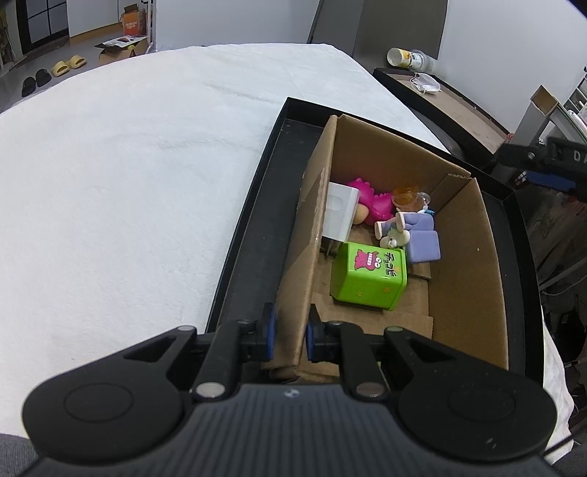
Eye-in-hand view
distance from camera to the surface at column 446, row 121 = 18.6 in.
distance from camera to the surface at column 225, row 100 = 13.9 in.
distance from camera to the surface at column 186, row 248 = 8.9 in.
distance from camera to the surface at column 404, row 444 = 1.6 in.
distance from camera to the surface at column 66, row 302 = 6.9 in.
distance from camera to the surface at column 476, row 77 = 24.9 in.
